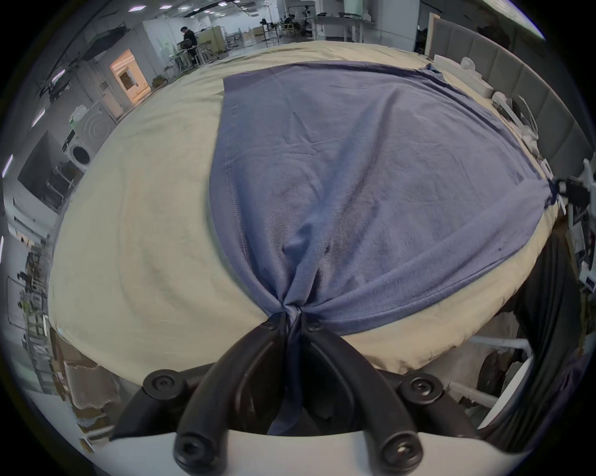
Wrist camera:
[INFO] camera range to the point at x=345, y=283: 116mm.
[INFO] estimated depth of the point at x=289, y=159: 150mm.
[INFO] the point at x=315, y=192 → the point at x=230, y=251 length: 81mm.
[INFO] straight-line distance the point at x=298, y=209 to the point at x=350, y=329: 96mm.
